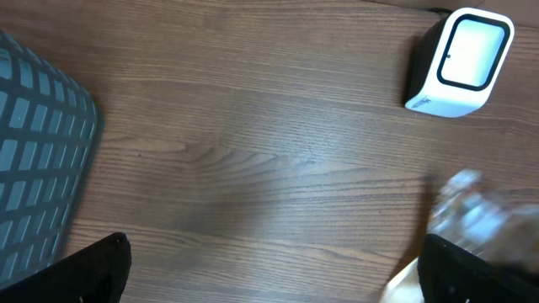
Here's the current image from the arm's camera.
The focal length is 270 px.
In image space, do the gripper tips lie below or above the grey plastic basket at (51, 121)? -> Below.
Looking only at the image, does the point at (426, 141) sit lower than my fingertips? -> No.
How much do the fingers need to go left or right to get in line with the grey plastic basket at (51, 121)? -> 0.219 m left.
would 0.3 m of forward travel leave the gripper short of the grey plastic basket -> No.
